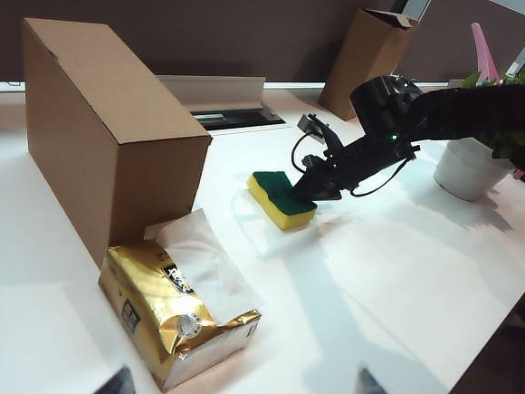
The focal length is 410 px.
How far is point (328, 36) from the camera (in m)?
1.006
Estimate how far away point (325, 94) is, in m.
1.056
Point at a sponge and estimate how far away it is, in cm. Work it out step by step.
Pixel: (281, 198)
Edge pixels: (254, 172), (305, 225)
Size in the image = √((305 − 254)² + (225 − 172)²) = 74 px
Real size ≈ 11.6 cm
Depth = focal length × real size ÷ size in the image = 410 × 11.6 ÷ 74 = 64.3 cm
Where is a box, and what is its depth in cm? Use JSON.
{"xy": [105, 136], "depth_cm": 34.9}
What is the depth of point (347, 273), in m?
0.592
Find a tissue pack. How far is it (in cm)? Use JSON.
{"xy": [177, 311], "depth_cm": 36.6}
